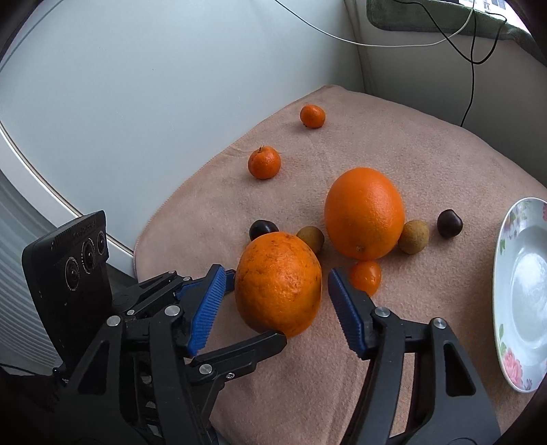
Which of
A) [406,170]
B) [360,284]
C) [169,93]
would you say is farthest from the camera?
[169,93]

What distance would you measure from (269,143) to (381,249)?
0.751ft

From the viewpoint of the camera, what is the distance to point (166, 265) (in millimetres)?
231

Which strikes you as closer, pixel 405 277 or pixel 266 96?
pixel 405 277

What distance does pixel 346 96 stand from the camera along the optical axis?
0.31 metres

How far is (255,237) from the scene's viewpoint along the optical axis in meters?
0.19

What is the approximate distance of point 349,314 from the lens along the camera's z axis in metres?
0.08

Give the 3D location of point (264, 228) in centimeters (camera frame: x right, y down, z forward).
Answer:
(-0.9, 1.1, 18.8)

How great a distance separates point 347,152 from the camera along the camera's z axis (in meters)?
0.24

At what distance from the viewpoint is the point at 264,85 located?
29.3cm

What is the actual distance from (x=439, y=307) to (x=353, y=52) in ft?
1.65

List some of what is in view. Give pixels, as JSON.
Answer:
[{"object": "floral plate", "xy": [523, 294]}]

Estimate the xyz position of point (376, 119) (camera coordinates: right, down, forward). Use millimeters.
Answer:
(145, -138, 253)

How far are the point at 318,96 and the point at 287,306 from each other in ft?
1.18

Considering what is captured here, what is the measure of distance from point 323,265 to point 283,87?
301 millimetres

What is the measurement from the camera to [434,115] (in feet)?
1.01

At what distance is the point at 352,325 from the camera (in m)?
0.08

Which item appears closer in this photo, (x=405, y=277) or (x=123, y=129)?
(x=405, y=277)
